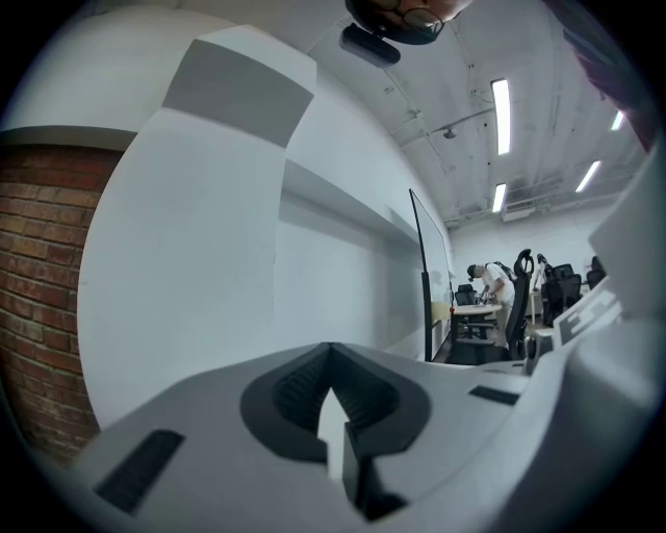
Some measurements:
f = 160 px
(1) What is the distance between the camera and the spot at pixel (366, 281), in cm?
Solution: 92.6 cm
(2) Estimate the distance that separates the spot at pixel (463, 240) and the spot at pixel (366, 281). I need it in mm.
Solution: 5117 mm
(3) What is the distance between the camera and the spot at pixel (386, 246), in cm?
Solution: 117.2 cm
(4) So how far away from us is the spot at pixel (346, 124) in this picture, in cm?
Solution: 84.0 cm
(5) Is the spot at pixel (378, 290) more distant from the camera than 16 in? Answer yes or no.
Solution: yes
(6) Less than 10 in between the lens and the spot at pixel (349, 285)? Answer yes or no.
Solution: no
